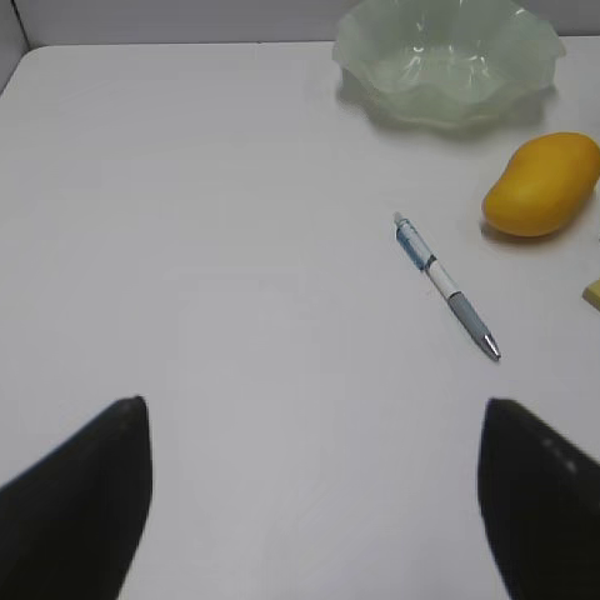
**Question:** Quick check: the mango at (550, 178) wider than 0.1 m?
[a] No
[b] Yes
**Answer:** [a] No

